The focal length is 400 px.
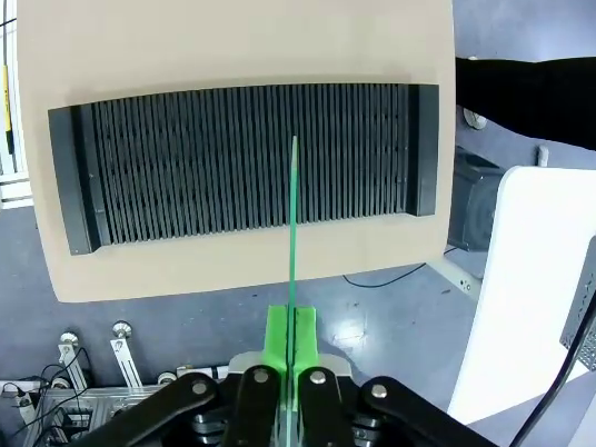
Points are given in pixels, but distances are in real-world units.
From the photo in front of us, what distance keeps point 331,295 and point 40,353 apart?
4.250ft

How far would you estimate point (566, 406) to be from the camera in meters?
2.70

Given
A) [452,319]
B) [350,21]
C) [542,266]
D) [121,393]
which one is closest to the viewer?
[350,21]

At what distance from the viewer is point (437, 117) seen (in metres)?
0.49

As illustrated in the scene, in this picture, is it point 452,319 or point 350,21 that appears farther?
point 452,319

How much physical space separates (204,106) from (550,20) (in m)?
1.94

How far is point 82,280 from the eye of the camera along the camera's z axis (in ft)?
1.60

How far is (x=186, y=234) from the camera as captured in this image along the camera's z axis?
1.598 feet

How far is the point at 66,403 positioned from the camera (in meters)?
1.31

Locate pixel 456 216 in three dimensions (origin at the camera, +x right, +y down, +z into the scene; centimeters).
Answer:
(52.8, -2.4, 125.2)

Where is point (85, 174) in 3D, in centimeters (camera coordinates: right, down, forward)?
(-25.1, -5.8, 42.0)

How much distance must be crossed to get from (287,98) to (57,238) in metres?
0.35

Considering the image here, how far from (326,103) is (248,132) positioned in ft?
0.34

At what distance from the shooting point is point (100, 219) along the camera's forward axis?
0.45m

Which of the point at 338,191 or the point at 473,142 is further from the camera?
the point at 473,142

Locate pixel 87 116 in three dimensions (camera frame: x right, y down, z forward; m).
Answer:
(-0.244, -0.125, 0.405)

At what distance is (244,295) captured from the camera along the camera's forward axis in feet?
5.06

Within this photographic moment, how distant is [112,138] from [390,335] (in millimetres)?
1658

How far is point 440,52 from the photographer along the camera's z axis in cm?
51.3

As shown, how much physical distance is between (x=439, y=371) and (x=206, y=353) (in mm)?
1282

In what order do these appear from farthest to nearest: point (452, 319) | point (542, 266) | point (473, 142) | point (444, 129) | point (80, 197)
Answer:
point (452, 319), point (473, 142), point (542, 266), point (444, 129), point (80, 197)

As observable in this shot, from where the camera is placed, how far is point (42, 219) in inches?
17.69

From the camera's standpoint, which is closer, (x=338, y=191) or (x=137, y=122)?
(x=137, y=122)
